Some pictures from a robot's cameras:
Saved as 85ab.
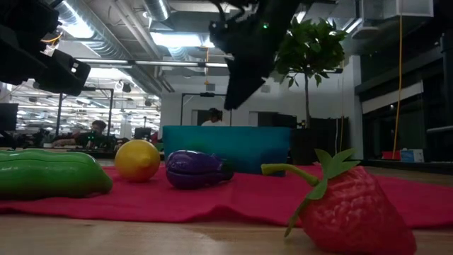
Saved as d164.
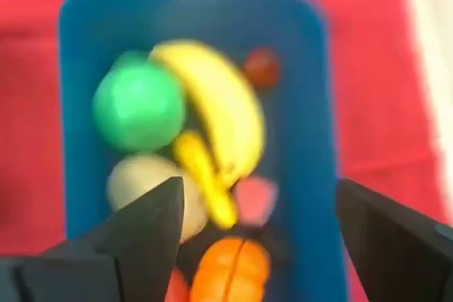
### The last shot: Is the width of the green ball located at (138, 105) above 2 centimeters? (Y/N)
Y

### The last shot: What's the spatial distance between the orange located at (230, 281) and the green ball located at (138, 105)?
~10.0 centimeters

